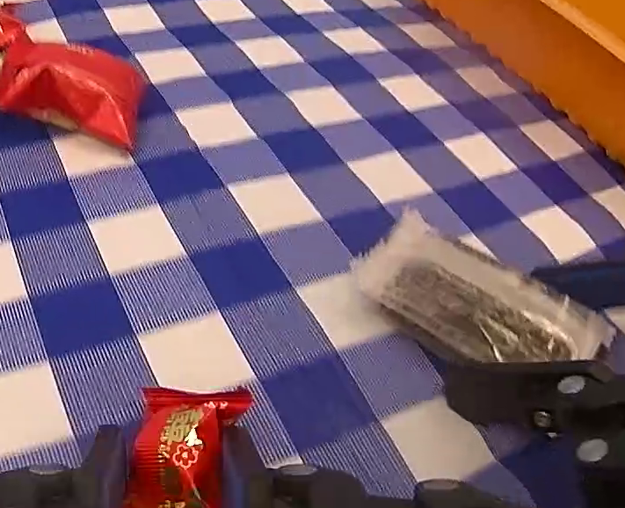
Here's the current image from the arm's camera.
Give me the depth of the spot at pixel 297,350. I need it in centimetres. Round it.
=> 20cm
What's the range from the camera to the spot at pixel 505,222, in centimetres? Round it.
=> 27cm
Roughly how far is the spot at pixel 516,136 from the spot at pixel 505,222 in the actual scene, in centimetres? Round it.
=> 7cm
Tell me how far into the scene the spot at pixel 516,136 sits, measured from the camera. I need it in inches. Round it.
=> 13in
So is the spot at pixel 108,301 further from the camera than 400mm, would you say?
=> No
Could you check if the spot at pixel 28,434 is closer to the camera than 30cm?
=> Yes
